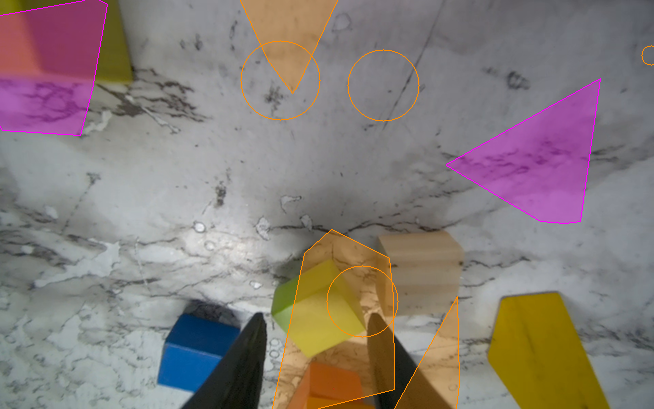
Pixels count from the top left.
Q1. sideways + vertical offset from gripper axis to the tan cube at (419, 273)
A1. 1.6 inches right / 0.9 inches up

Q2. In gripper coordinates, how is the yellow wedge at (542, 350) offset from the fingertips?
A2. 4.0 inches right / 0.7 inches down / 0.0 inches forward

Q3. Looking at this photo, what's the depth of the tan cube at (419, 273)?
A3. 3.5 inches

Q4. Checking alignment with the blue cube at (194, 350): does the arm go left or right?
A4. Left

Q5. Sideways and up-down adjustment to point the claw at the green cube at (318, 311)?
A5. 0.1 inches right / 0.3 inches up

